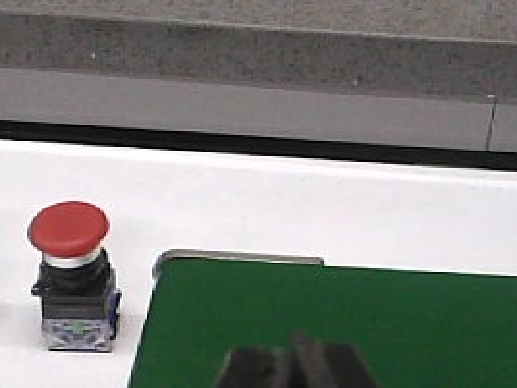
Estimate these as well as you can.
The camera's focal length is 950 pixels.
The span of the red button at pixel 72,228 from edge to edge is 1.5 inches.
